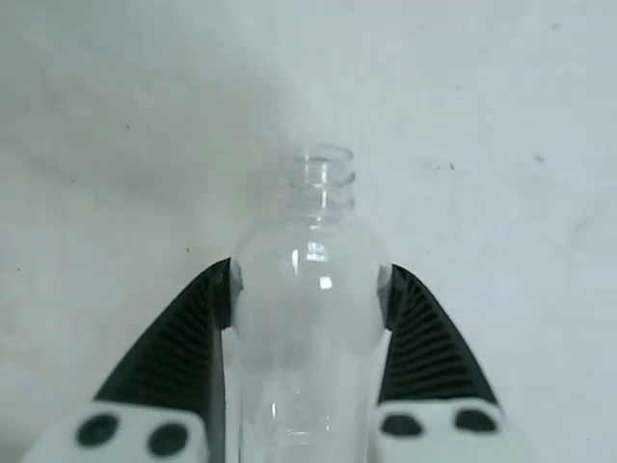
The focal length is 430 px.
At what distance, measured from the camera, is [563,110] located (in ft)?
0.448

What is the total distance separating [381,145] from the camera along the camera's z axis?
0.143 meters

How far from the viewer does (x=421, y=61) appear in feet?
0.434

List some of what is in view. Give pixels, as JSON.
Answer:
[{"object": "uncapped bottle", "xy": [308, 290]}]

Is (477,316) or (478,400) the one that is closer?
(478,400)

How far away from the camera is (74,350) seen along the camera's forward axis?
7.10 inches

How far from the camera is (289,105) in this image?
13.9cm

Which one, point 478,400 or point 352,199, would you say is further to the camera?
point 352,199

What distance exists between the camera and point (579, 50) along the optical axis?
129mm

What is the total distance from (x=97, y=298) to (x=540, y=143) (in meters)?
0.169

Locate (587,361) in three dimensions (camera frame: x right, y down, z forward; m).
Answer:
(0.108, 0.052, 0.175)

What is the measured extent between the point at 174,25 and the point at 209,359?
0.322ft

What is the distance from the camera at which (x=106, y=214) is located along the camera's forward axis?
15.6 centimetres

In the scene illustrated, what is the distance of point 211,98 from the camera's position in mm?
139

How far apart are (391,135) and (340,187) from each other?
24mm

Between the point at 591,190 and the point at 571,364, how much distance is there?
74 millimetres

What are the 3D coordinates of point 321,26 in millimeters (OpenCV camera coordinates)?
(1, -61, 130)
